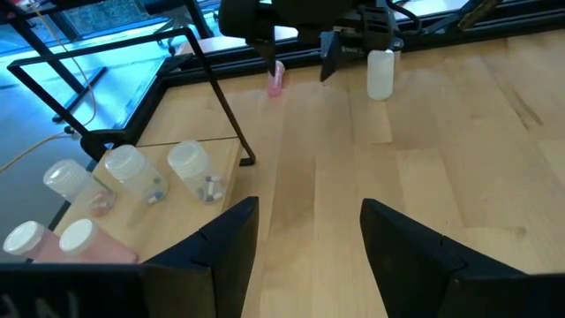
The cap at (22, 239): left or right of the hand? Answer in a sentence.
The lateral correction needed for the cap at (22, 239) is to the left.
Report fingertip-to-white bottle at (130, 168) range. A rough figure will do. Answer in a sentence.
The white bottle at (130, 168) lies roughly 22 cm from the fingertips.
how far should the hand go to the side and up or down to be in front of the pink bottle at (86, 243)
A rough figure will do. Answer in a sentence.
For the TCP to aim directly at the pink bottle at (86, 243), the required in-plane correction is 16 cm to the left and 8 cm down.
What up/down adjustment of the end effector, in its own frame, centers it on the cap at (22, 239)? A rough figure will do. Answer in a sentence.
To line the gripper up with the cap at (22, 239) in its own frame, it must move 8 cm down.
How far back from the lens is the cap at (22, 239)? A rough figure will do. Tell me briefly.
The depth at the cap at (22, 239) is 22 cm.
